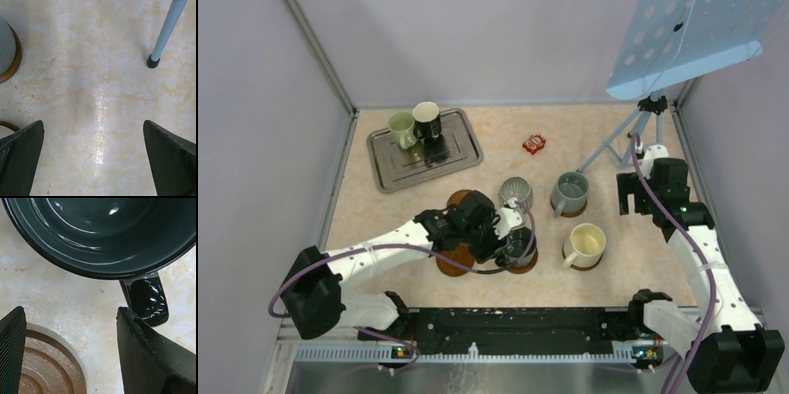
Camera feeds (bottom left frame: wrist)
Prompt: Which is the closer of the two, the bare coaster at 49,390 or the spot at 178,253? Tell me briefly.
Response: The spot at 178,253, by the look of it.

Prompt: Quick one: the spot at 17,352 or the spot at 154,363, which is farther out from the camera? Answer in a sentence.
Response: That's the spot at 17,352.

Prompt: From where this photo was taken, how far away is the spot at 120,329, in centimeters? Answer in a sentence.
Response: That's 14.1 centimetres.

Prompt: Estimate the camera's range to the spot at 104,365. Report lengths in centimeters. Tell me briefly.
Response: Maybe 24.7 centimetres.

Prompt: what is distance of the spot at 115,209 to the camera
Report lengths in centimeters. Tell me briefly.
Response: Depth: 19.2 centimetres.

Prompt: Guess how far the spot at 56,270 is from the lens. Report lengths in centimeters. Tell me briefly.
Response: Somewhere near 22.1 centimetres.

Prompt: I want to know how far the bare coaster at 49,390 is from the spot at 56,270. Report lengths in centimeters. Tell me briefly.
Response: About 9.4 centimetres apart.

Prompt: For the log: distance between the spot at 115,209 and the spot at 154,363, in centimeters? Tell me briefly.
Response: Close to 12.8 centimetres.

